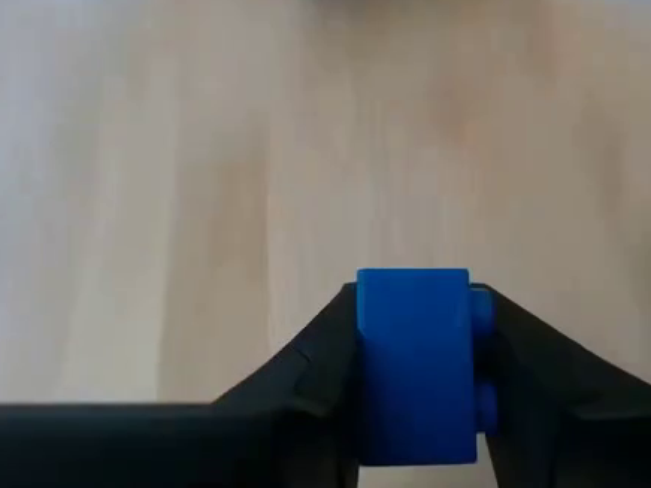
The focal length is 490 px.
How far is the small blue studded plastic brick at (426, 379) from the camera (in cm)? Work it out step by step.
Physical size: about 3.2 cm
Edges: (425, 268), (427, 464)
Size in pixels = sqrt((427 - 425)^2 + (464 - 268)^2) = 196 px
Distance from the camera = focal length * physical size / size in pixels = 490 * 3.2 / 196 = 8.0 cm
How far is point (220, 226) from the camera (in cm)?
21.9
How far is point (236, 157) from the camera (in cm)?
23.4
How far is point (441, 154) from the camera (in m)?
0.211
